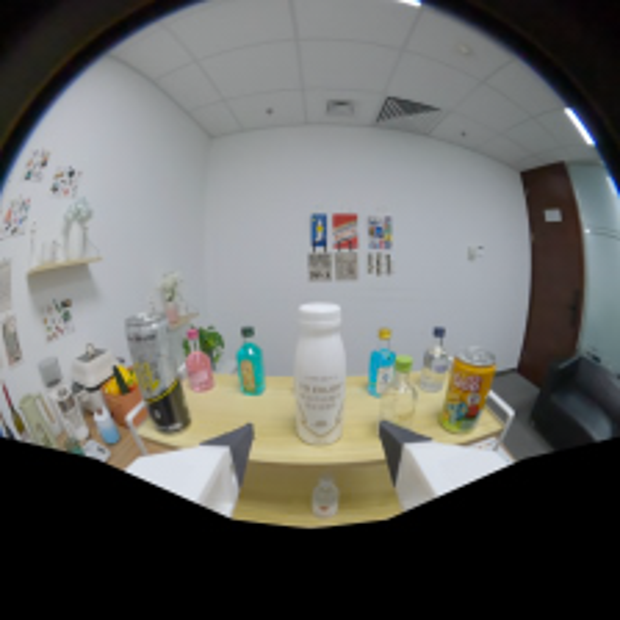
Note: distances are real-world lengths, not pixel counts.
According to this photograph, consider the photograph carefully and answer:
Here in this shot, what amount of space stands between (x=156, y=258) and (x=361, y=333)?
5.657 feet

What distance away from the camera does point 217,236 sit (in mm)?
1964

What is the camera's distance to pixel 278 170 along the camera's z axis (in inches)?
72.24

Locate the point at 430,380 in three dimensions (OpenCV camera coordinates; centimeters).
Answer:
(17.7, 10.2, 31.6)

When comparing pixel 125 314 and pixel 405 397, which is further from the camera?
pixel 125 314

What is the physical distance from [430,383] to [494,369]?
12.9 cm

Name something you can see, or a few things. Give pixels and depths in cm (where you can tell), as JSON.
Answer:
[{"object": "white cap", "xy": [319, 314], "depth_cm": 21.2}, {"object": "pink bottle", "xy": [197, 369], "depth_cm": 33.4}, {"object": "clear glass bottle", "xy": [435, 366]}, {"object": "dark cap", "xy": [247, 333], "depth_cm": 33.1}, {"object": "blue bottle", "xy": [380, 363], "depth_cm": 31.7}]

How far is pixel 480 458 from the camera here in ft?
0.199

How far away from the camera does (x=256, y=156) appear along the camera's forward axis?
1.809 metres

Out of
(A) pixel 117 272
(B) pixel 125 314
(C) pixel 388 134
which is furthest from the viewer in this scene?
(C) pixel 388 134

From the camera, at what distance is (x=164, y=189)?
1.259 metres

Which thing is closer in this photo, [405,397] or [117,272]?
[405,397]

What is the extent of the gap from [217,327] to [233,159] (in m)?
1.593

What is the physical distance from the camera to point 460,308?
202.3 centimetres

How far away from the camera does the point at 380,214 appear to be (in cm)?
188.6

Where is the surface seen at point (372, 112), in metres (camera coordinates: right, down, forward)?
(0.526, -1.694, 1.454)

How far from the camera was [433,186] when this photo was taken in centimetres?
180.6

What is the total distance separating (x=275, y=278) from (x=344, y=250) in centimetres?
62.7
